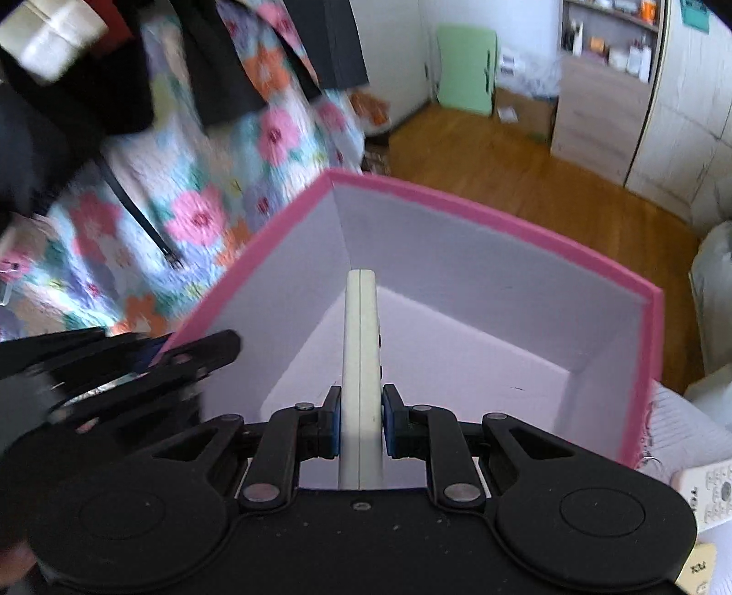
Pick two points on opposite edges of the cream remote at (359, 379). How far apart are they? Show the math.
Real size ≈ 1.6 cm
Endpoints: (341, 379), (382, 379)
Size in the image = 382 - 341 = 41 px
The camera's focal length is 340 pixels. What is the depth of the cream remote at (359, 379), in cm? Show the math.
Depth = focal length * real size / size in the image = 340 * 1.6 / 41 = 13.3 cm
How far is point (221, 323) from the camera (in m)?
0.173
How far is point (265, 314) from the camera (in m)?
0.204
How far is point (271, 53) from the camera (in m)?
0.662
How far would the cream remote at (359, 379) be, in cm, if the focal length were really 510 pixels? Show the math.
Depth = focal length * real size / size in the image = 510 * 1.6 / 41 = 19.9 cm
